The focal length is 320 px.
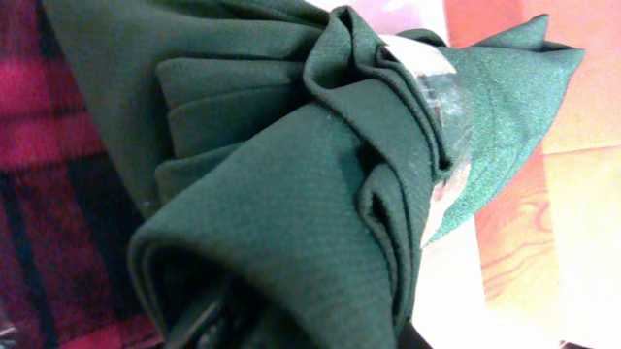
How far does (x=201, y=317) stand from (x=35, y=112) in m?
0.152

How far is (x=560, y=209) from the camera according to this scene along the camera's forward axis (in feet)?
2.329

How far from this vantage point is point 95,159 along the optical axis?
16.1 centimetres

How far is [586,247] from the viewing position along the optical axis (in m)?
0.707

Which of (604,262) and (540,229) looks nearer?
(540,229)

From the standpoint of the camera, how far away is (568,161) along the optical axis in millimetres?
678

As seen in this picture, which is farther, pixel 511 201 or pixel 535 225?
pixel 535 225

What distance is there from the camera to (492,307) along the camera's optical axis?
48.3 centimetres

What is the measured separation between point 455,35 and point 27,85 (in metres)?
0.491

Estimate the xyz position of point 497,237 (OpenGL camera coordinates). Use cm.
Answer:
(30.2, -10.3, -51.1)

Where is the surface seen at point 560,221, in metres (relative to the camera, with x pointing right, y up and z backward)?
(0.569, -0.107, -0.716)

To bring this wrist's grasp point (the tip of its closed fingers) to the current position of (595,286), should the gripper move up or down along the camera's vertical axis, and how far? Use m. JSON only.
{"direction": "down", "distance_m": 0.224}

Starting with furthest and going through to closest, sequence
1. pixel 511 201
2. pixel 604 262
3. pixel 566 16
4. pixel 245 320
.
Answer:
pixel 604 262 → pixel 566 16 → pixel 511 201 → pixel 245 320

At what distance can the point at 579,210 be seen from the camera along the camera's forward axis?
693mm

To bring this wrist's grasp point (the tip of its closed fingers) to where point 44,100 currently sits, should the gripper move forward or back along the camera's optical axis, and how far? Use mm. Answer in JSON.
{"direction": "forward", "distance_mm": 57}

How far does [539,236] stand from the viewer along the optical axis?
638mm

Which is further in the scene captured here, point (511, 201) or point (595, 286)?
point (595, 286)

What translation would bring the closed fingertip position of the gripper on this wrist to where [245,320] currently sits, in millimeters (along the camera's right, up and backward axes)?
(-15, -1, 20)

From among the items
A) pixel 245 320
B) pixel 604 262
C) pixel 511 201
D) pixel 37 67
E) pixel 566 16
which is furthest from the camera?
pixel 604 262

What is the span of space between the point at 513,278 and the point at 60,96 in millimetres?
649

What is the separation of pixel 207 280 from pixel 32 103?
0.145 metres

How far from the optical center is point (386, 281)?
78 millimetres

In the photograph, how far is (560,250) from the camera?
73.1 centimetres

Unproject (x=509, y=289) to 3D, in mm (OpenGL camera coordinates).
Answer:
(335, -194, -529)

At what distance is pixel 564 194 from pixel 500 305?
36.7 cm

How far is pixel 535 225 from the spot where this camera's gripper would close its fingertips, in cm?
69.4

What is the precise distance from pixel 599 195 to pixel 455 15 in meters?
0.534
